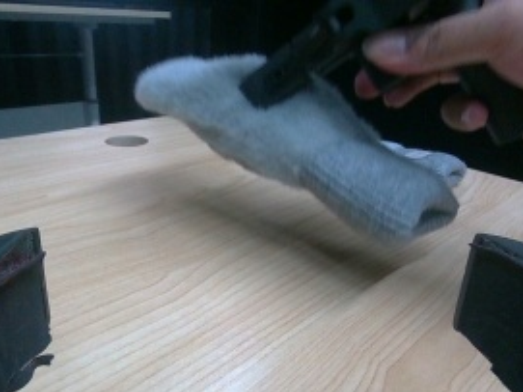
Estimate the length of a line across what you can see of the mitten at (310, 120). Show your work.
Actual span ≈ 6.8 cm
Opposite edges: (278, 180), (330, 85)
Apparent span = √((330 - 278)² + (180 - 85)²) = 108 px
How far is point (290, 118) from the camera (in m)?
0.24
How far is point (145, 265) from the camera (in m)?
0.25
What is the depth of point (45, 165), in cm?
40.3
